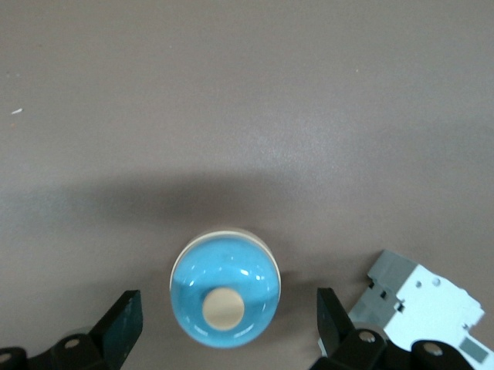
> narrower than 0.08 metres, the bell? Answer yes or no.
Yes
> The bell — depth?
0.142 metres.
